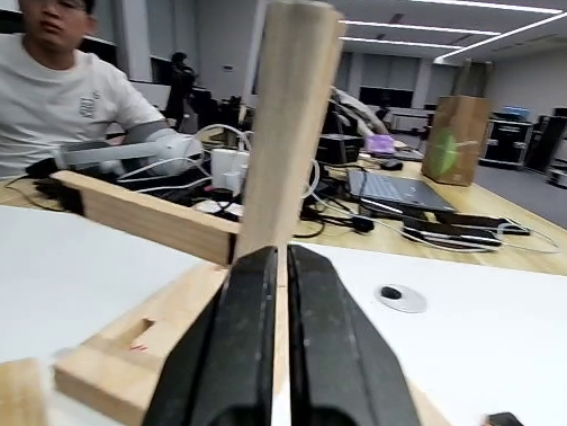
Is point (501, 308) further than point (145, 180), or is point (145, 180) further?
point (145, 180)

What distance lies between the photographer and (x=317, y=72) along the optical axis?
114 millimetres

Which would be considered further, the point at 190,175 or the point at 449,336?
the point at 190,175

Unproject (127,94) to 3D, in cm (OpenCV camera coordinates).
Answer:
(-57.3, -43.4, 128.1)

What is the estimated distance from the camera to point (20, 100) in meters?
1.058

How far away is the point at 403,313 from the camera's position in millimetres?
368

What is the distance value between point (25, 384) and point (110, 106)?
123.5 centimetres

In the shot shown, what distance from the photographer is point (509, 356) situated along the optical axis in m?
0.315

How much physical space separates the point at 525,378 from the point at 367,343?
1.056 ft

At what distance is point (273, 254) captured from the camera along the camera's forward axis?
9.3cm

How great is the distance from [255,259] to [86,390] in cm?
20.2

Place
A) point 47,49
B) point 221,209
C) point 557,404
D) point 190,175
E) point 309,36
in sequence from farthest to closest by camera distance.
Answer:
point 47,49, point 190,175, point 221,209, point 557,404, point 309,36

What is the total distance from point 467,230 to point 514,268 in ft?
0.449

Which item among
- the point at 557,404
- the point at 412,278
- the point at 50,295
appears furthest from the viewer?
the point at 412,278

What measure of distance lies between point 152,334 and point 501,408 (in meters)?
0.276

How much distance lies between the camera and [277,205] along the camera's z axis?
5.08 inches

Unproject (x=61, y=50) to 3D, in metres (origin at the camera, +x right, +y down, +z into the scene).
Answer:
(-0.670, -0.489, 1.055)

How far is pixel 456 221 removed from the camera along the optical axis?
2.357ft

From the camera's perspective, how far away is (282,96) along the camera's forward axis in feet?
0.382

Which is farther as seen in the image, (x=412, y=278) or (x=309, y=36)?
(x=412, y=278)

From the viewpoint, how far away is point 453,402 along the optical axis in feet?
0.845

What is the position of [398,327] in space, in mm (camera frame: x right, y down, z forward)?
(118, 117, 344)

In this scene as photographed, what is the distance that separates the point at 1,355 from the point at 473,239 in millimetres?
658
